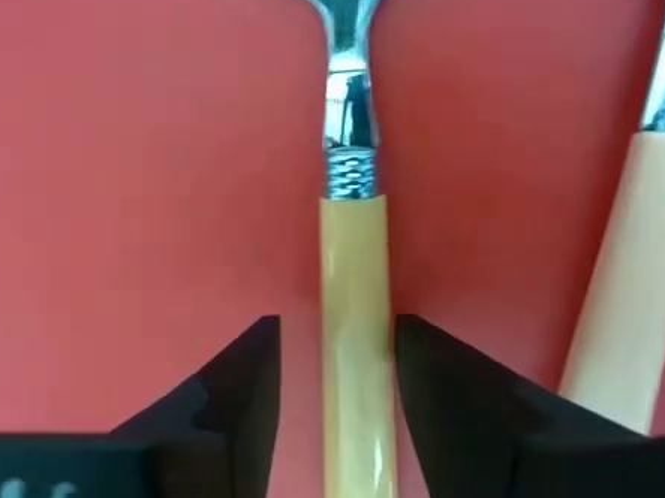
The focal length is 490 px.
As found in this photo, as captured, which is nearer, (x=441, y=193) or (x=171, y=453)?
(x=171, y=453)

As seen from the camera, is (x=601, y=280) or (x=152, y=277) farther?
(x=152, y=277)

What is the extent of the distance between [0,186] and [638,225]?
0.480ft

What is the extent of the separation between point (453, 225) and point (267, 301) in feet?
0.155

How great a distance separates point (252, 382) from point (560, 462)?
0.040 m

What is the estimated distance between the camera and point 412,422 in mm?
94

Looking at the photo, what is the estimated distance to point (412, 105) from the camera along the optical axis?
0.100 metres

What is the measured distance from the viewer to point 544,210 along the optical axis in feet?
0.343

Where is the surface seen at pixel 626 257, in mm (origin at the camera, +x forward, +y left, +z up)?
(98, -56, -2)

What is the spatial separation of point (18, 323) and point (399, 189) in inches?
4.50

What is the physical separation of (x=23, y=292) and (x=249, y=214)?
0.238 ft

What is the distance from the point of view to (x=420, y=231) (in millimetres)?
109

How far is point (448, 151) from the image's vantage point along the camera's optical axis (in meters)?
0.103

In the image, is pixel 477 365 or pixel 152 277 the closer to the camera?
pixel 477 365

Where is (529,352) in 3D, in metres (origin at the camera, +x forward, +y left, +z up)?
(0.116, -0.045, -0.024)

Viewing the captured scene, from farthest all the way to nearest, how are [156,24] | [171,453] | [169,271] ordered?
[169,271], [156,24], [171,453]

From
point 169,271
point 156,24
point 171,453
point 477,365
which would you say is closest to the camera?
point 171,453

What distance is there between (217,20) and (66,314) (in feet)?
0.293

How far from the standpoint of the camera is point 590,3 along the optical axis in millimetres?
91

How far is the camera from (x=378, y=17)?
9.5 centimetres

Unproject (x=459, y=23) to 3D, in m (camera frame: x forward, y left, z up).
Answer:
(0.094, -0.024, 0.043)

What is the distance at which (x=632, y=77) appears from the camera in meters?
0.094

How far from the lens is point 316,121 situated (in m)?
0.104
